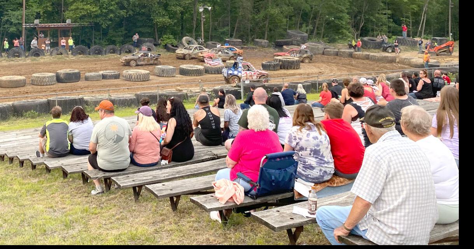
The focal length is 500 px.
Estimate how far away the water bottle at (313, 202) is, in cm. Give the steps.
Endpoints: (313, 185), (312, 215)
Actual size ≈ 30.9 cm
Apparent size = √((313 - 312)² + (215 - 185)²) = 30 px
Distance = focal length × actual size / apparent size = 500 × 30.9 / 30 = 515.0 cm
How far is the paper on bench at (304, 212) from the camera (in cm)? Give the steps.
Endpoints: (292, 209), (315, 215)
Actual size ≈ 25.5 cm
Apparent size = √((315 - 292)² + (215 - 209)²) = 24 px
Distance = focal length × actual size / apparent size = 500 × 25.5 / 24 = 531.2 cm
